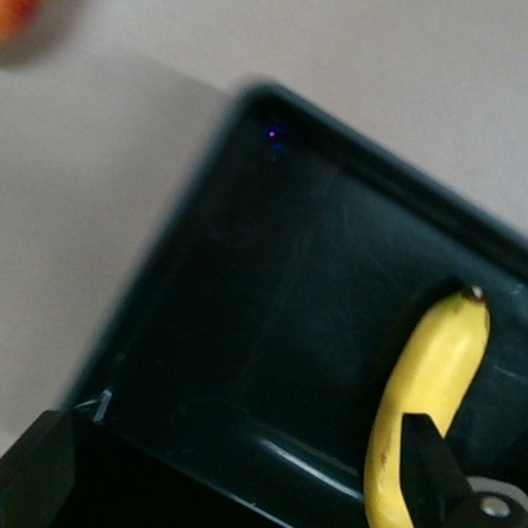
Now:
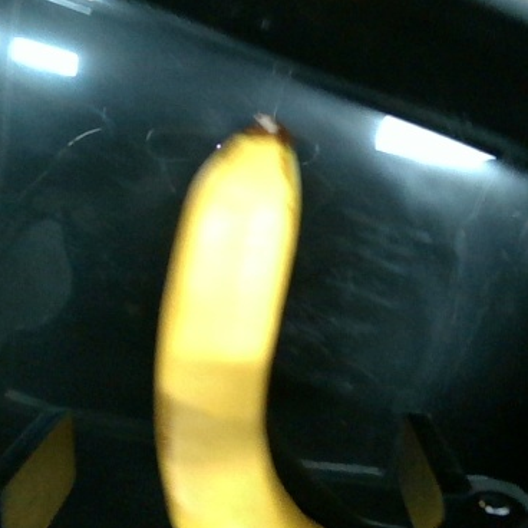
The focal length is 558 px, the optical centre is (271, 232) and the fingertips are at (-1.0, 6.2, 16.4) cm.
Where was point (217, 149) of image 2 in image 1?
[446, 300]
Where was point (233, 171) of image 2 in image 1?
[458, 319]
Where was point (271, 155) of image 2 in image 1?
[480, 314]
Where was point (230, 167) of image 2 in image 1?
[456, 315]
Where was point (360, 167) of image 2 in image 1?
[516, 317]
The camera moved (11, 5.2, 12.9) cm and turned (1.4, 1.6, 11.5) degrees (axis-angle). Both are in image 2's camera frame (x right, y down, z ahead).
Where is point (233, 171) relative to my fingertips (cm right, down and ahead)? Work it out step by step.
Match in image 1: (458, 319)
Lens distortion: small
Corrected for the turn = (458, 319) rotated by (-1.4, -1.6, -11.5) degrees = (456, 295)
Shift in x = 456 - 233 = 223 px
Pixels from centre = 456 - 271 = 185 px
Depth = (focal length · move right - pixels from centre · move ahead) / shift = (558 · 11 - 185 · 12.9) / 223 = (6138 - 2386.5) / 223 = 3751.5 / 223 = 16.8 cm
Right of the camera = (x - centre x) · depth / focal length = (233 - 271) · 16.8 / 558 = -1.1 cm
Down from the camera = (y - centre y) · depth / focal length = (171 - 232) · 16.8 / 558 = -1.8 cm
Offset = (right, down, depth) - fingertips = (-1.1, -1.8, 16.8) - (-1.0, 6.2, 16.4) = (-0.1, -8.0, 0.4) cm
Between the fingers? no
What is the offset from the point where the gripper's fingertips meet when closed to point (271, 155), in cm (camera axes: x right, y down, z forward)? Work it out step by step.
Match in image 1: (480, 314)
Lens distortion: small
Corrected for the turn = (480, 314) rotated by (-1.4, -1.6, -11.5) degrees = (476, 285)
Shift in x = 476 - 271 = 205 px
Pixels from centre = 476 - 271 = 205 px
Depth = (focal length · move right - pixels from centre · move ahead) / shift = (558 · 11 - 205 · 12.9) / 205 = (6138 - 2644.5) / 205 = 3493.5 / 205 = 17.0 cm
Right of the camera = (x - centre x) · depth / focal length = (271 - 271) · 17.0 / 558 = 0.0 cm
Down from the camera = (y - centre y) · depth / focal length = (155 - 232) · 17.0 / 558 = -2.3 cm
Offset = (right, down, depth) - fingertips = (0.0, -2.3, 17.0) - (-1.0, 6.2, 16.4) = (1.0, -8.5, 0.6) cm
Between the fingers? no
